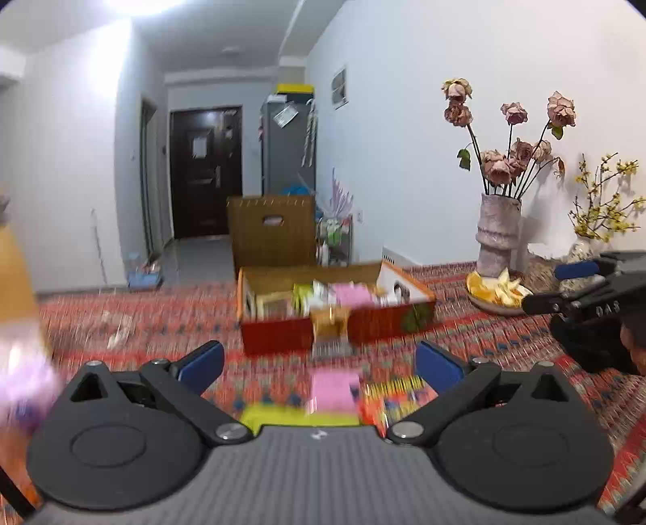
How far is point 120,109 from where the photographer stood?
2.031m

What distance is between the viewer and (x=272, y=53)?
3.229m

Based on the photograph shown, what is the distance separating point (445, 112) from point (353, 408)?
2.272 ft

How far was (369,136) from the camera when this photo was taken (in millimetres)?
1764

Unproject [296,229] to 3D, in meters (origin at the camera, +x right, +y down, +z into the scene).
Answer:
(-0.108, -0.172, 1.303)

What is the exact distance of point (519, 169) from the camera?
22.98 inches

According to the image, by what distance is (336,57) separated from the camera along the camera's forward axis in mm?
2125

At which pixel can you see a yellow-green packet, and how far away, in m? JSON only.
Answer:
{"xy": [279, 414], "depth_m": 0.302}

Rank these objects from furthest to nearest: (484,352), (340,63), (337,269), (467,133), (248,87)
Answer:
(248,87)
(340,63)
(467,133)
(337,269)
(484,352)

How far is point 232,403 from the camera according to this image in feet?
1.102

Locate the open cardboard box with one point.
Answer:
[335,301]

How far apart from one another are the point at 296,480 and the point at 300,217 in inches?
50.90

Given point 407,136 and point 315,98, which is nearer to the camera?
point 407,136

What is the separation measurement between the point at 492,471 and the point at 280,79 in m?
4.062

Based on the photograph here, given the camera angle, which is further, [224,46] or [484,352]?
[224,46]

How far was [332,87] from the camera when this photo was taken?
7.263ft

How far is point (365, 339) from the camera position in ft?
1.535

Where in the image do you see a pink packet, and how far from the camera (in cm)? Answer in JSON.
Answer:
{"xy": [335, 390], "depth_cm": 34.2}

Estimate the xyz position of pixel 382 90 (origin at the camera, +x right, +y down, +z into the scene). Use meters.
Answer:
(0.354, -1.042, 1.515)

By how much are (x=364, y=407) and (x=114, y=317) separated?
20.73 inches
